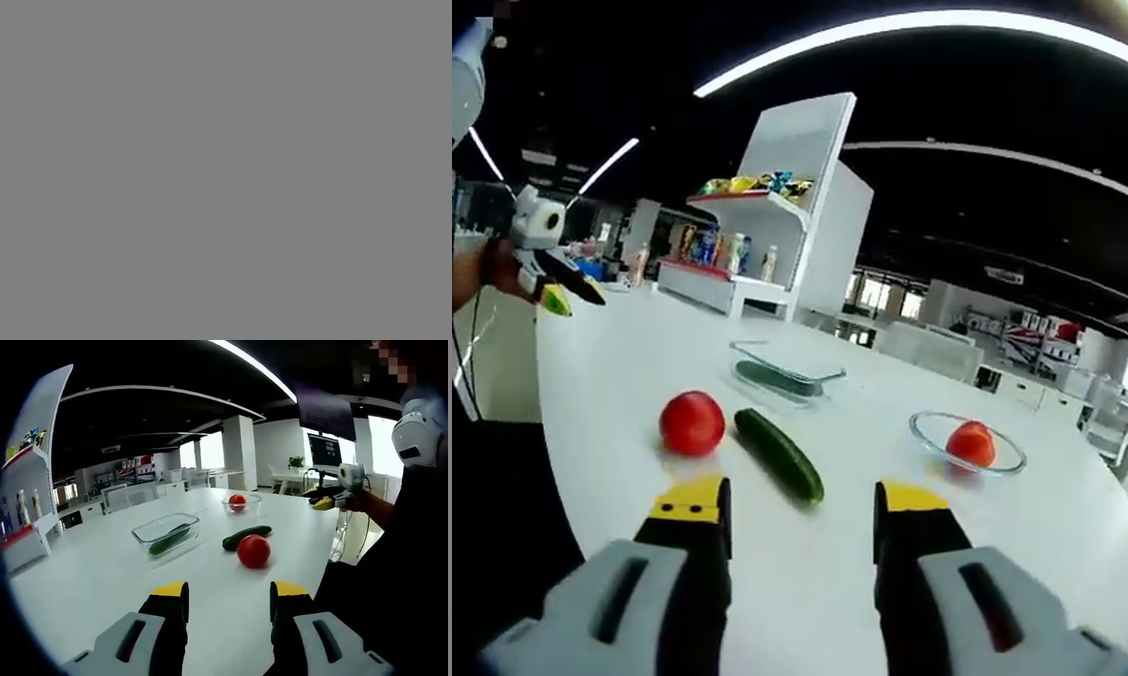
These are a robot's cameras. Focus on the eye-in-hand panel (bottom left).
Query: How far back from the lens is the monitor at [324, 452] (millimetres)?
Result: About 813 millimetres.
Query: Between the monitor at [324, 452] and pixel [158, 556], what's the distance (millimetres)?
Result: About 1102 millimetres.
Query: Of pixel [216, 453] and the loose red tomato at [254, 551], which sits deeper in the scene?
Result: Pixel [216, 453].
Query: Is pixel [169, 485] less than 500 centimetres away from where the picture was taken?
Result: Yes.
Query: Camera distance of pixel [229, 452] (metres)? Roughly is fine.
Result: About 4.46 metres.
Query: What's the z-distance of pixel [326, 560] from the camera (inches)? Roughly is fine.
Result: About 11 inches.
